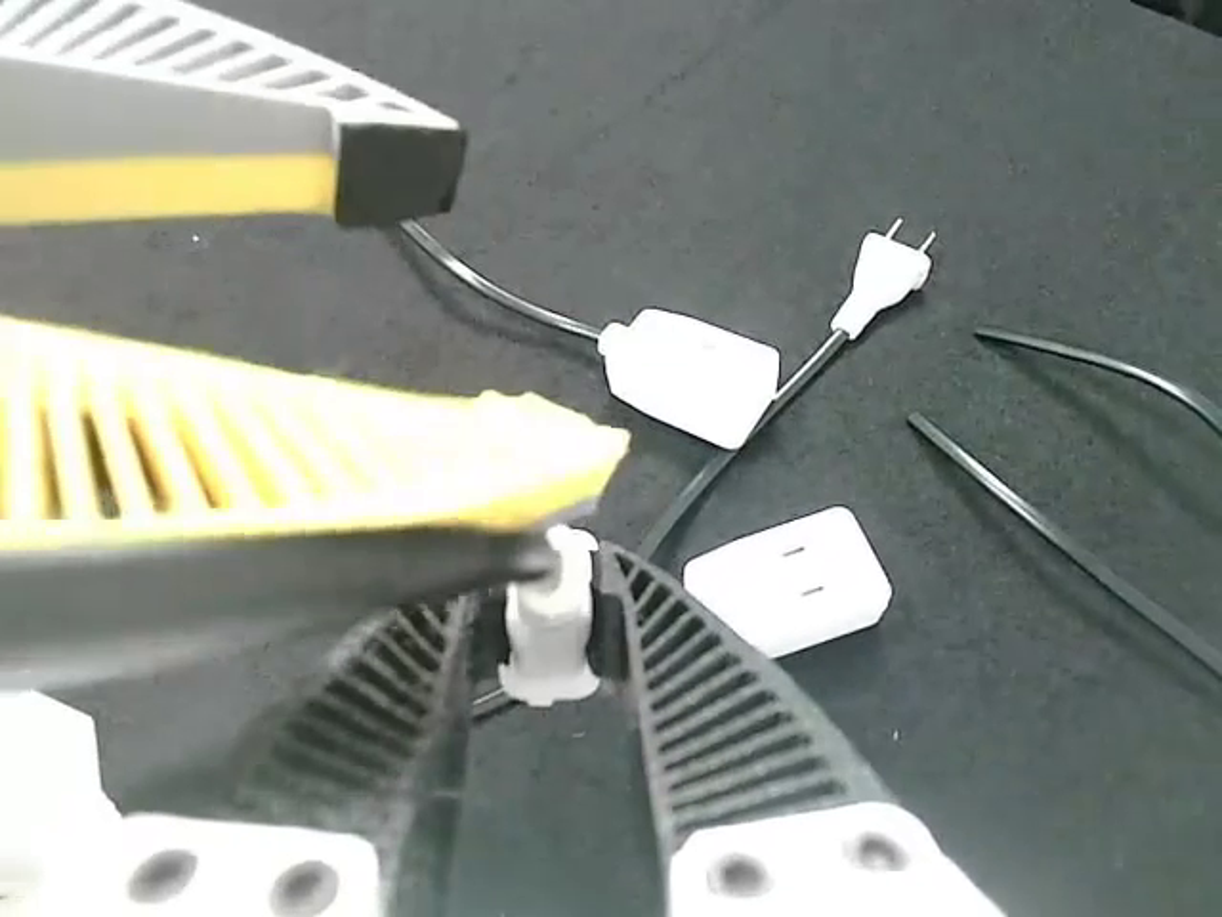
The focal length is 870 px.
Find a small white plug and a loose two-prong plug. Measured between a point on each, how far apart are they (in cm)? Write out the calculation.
Small white plug: pixel (550, 640), depth ≈ 11.9 cm
Loose two-prong plug: pixel (888, 274), depth ≈ 29.4 cm
Difference in the image plane ≈ 13.4 cm
Depth difference = 29.4 - 11.9 = 17.5 cm
Total distance = sqrt(difference in the image plane^2 + depth difference^2) = sqrt(13.4^2 + 17.5^2) = 22.0 cm
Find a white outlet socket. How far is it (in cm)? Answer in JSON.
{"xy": [791, 579], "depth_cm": 22.9}
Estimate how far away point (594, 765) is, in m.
0.226
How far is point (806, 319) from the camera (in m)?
0.297
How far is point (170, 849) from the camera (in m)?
0.073
